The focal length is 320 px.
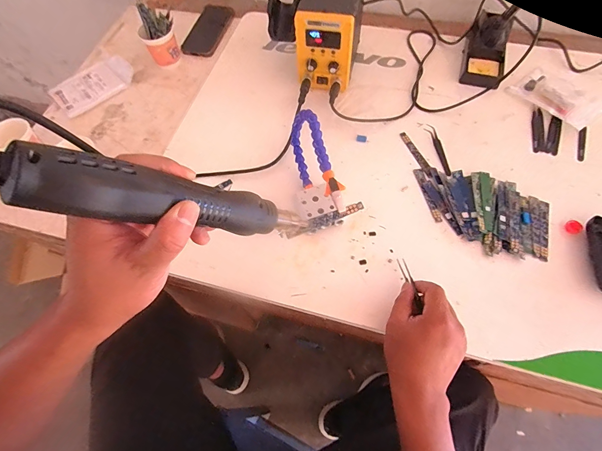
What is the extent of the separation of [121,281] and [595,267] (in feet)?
1.860

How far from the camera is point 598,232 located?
1.477 feet

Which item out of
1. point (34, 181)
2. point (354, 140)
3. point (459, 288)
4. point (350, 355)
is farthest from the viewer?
point (350, 355)

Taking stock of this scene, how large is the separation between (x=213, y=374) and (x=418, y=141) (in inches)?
29.84

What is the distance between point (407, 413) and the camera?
0.336 meters

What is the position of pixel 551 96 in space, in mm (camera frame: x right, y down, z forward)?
(439, -225, 568)

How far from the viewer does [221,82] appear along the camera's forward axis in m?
0.653

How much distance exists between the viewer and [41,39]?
44.30 inches

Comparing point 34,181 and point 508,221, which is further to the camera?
point 508,221

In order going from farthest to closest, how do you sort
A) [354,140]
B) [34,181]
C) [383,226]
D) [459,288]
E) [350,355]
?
[350,355]
[354,140]
[383,226]
[459,288]
[34,181]

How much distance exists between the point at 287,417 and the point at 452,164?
872 millimetres

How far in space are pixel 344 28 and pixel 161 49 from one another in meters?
0.376

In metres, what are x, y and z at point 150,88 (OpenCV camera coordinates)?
(-0.307, -0.279, 0.667)

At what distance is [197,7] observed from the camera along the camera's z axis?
0.822 meters

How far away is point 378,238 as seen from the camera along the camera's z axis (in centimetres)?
48.4

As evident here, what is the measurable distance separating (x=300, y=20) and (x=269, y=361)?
3.015 ft

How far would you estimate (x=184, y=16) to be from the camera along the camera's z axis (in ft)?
2.525

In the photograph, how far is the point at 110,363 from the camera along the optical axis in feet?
1.797

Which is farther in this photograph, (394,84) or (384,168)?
(394,84)

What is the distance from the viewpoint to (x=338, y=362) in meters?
1.014

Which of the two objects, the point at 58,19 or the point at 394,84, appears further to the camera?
the point at 58,19

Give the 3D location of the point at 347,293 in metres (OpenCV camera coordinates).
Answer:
(0.064, 0.095, 0.443)

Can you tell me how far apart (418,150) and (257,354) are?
0.795m
